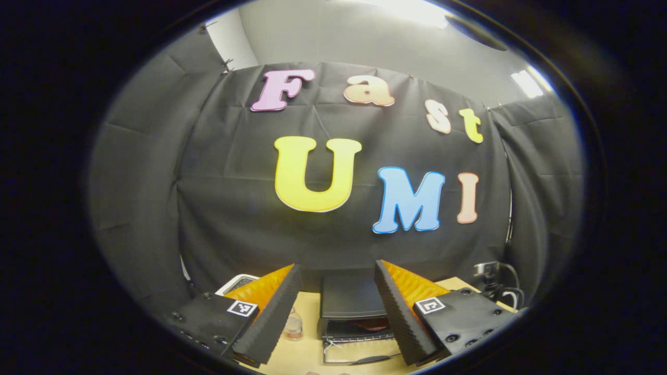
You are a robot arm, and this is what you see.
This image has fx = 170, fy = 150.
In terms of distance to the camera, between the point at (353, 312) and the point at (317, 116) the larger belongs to the point at (317, 116).
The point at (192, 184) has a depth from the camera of 572 millimetres.
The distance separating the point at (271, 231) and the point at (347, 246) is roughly 317 millimetres.
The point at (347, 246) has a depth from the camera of 648 millimetres.
